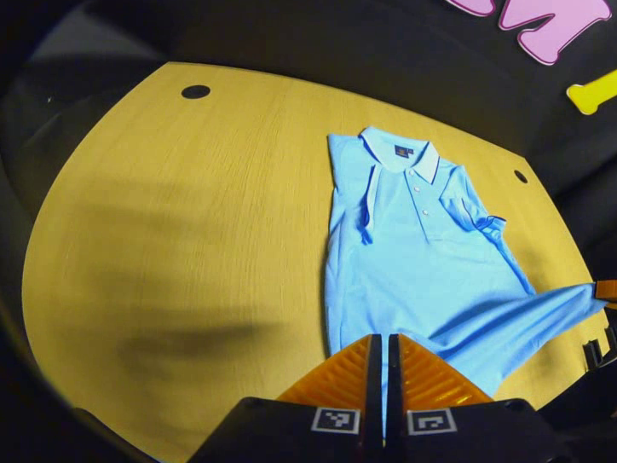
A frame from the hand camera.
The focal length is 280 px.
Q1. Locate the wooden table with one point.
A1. x=183, y=244

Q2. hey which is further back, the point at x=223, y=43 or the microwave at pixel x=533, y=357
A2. I don't see any microwave in this image.

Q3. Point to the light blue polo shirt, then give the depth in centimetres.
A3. x=410, y=262, 32 centimetres

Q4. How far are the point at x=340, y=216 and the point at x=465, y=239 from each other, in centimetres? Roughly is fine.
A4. 21 centimetres

